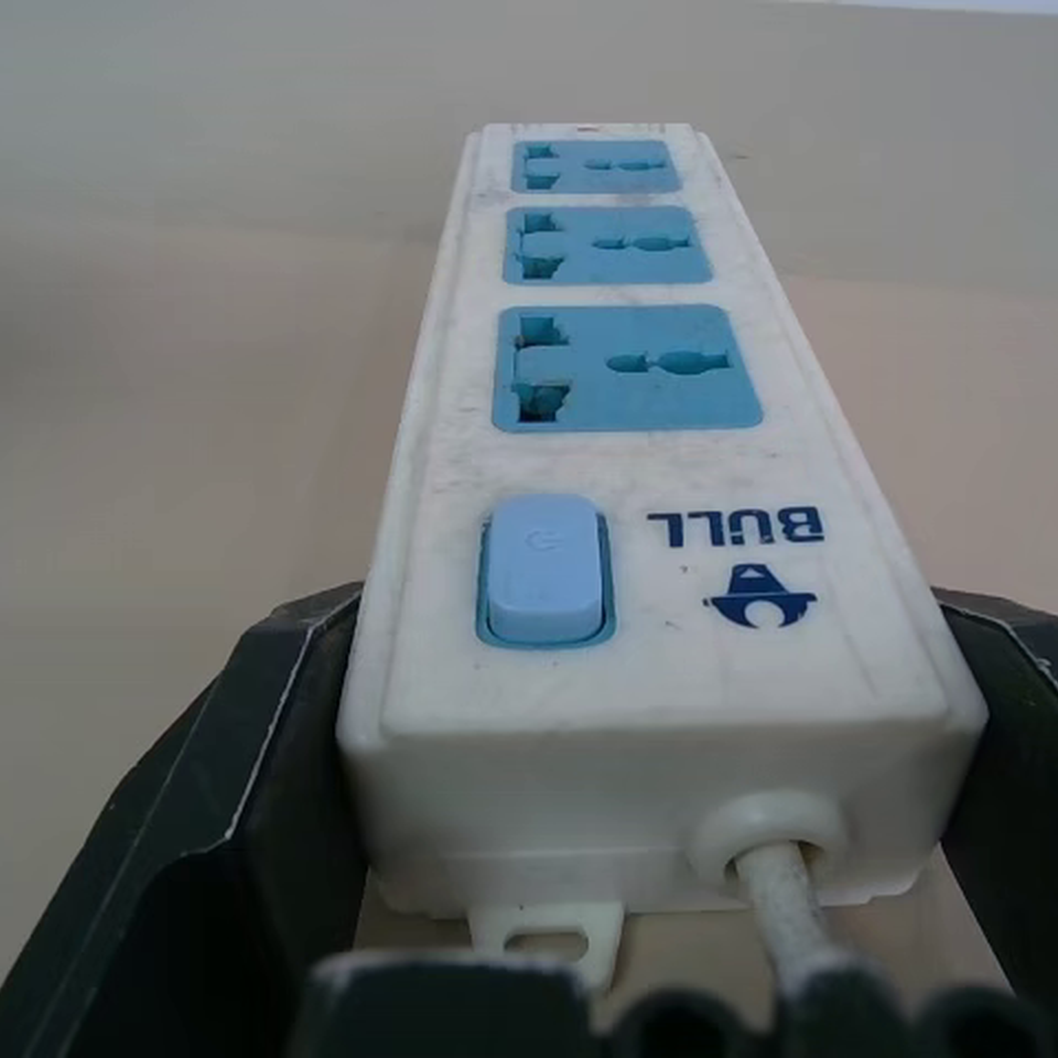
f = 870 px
Can I get the width of the blue switch?
Answer: 1.2 cm.
